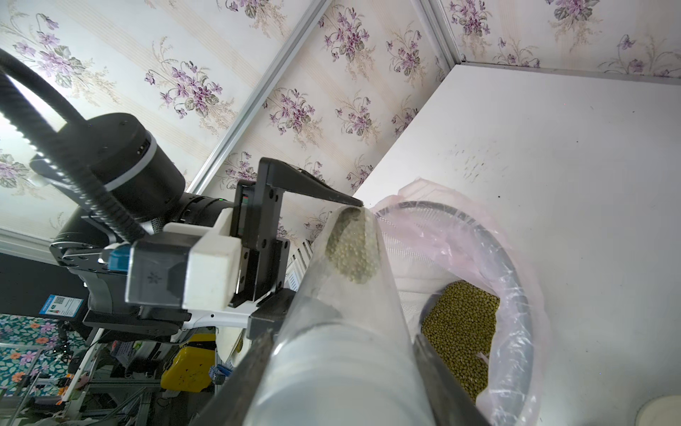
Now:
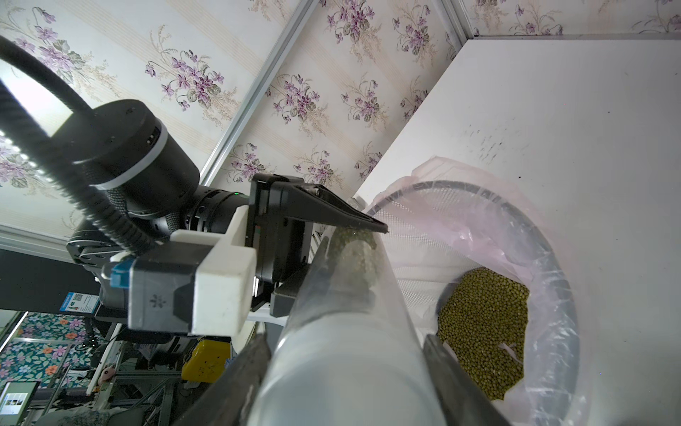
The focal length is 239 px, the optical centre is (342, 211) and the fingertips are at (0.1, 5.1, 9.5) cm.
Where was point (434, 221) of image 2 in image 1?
[418, 237]
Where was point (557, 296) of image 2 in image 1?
[517, 310]
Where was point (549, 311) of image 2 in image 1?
[511, 322]
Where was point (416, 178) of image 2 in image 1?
[402, 197]
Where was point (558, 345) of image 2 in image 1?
[515, 353]
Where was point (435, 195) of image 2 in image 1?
[418, 213]
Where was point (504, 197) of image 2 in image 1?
[477, 220]
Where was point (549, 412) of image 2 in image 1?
[506, 410]
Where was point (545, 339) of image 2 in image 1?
[506, 347]
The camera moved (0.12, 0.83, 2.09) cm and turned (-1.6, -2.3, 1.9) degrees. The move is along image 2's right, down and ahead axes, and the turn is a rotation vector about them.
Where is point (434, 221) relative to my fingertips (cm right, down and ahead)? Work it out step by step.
Same point in image 1: (418, 237)
Lens distortion: small
With the camera's turn undone = (418, 237) rotated by (1.6, 2.3, -1.9) degrees = (429, 228)
Disparity in y = 228 - 221 = 7 px, too small to triangulate
Estimated depth ≈ 28.8 cm
Right of the camera = (x - centre x) · depth / focal length = (434 - 342) · 28.8 / 239 = 11.1 cm
Down from the camera = (y - centre y) · depth / focal length = (221 - 211) · 28.8 / 239 = 1.2 cm
From the fingertips = (right, down, depth) - fingertips = (11.1, 1.2, 28.8) - (0.1, 5.1, 9.5) = (11.0, -3.9, 19.3) cm
Would closing now pinch that exact spot? no
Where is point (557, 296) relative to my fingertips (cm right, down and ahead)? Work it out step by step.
Same point in image 1: (517, 310)
Lens distortion: small
With the camera's turn undone = (517, 310) rotated by (1.6, 2.3, -1.9) degrees = (533, 299)
Disparity in x = 533 - 557 = -24 px
Pixels from centre = 533 - 342 = 191 px
Depth = (focal length · move right - pixels from centre · move ahead) / disparity = (239 · 0.12 - 191 · 2.09) / (-24) = (28.68 - 399.19) / (-24) = -370.51 / (-24) = 15.4 cm
Right of the camera ≈ 13.9 cm
Down from the camera ≈ 5.1 cm
From the fingertips = (right, down, depth) - fingertips = (13.9, 5.1, 15.4) - (0.1, 5.1, 9.5) = (13.8, 0.0, 5.9) cm
Would closing now pinch that exact spot? no
